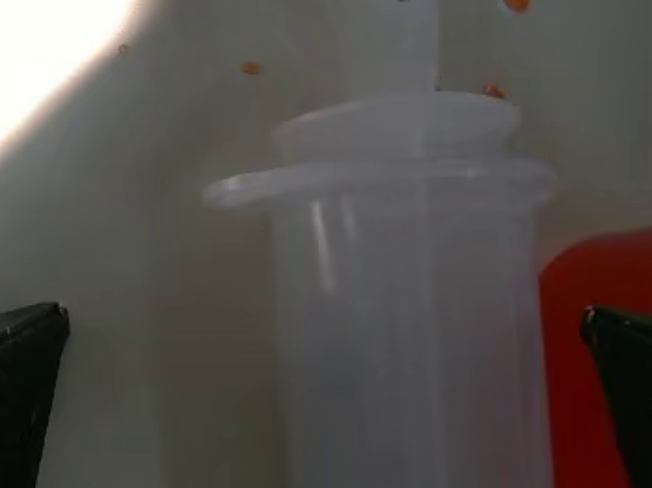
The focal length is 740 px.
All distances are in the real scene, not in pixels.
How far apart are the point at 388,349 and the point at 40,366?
45 millimetres

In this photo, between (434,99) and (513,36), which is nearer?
(434,99)

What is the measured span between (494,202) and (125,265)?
0.054 metres

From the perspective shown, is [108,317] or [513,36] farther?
[513,36]

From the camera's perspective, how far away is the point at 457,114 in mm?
109

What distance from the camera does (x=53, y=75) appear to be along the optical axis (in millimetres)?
108

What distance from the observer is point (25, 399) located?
0.080 m

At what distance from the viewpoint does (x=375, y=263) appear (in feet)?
0.318

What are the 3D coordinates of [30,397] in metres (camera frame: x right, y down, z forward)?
(-0.034, 0.018, 0.082)

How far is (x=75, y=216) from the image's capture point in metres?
0.105

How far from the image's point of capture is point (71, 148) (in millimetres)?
107

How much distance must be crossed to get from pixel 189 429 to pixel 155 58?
5.9 centimetres

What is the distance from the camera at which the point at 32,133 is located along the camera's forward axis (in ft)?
0.342

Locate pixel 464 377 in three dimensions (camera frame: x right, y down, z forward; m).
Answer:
(0.018, 0.017, 0.096)

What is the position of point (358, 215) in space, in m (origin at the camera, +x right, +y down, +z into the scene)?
(0.004, -0.004, 0.098)

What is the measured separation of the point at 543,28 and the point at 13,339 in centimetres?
13.5

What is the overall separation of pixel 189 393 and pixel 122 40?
0.056m

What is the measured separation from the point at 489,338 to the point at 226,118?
5.5 centimetres

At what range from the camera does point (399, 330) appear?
96 mm

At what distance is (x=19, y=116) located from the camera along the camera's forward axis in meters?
0.104
